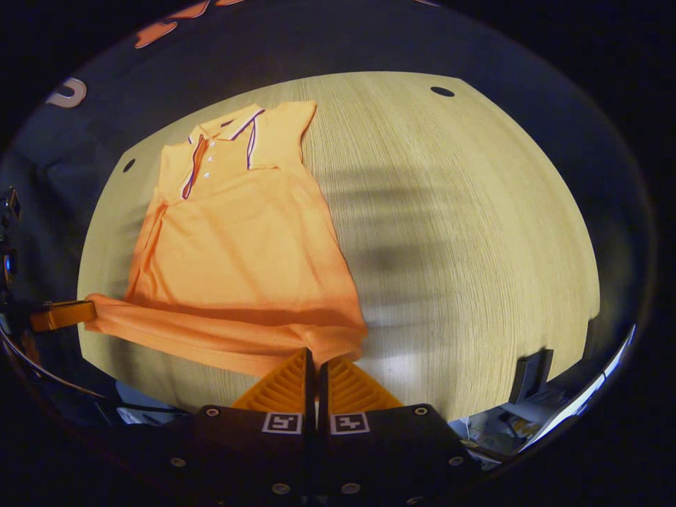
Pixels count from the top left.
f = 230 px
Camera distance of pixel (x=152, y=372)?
approx. 0.201 m
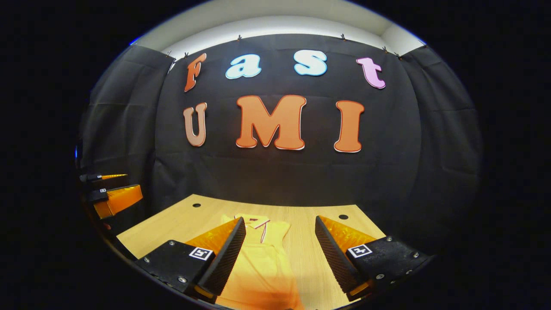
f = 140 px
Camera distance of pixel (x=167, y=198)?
approx. 0.716 m
